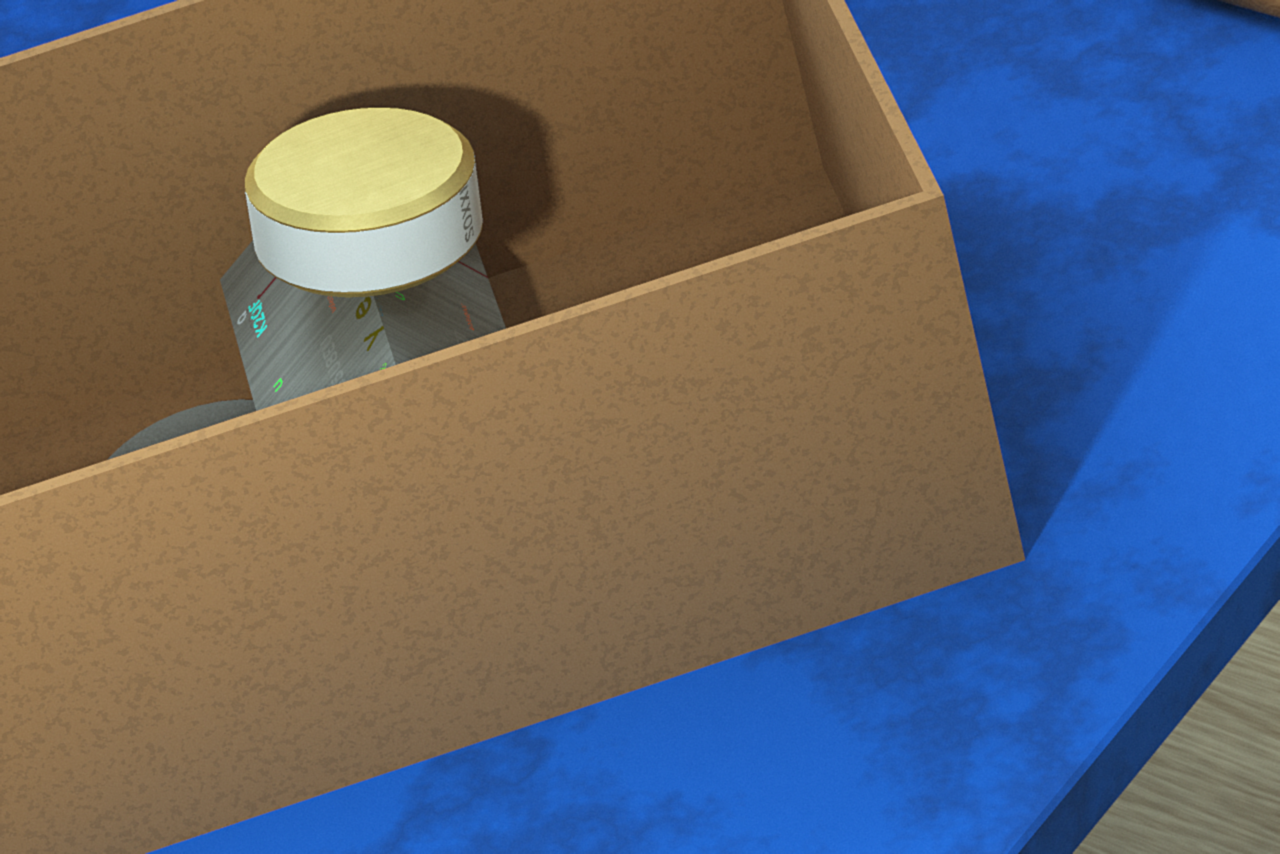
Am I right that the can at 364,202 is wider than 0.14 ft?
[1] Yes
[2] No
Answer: 1
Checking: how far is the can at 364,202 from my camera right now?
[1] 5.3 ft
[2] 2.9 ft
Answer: 1
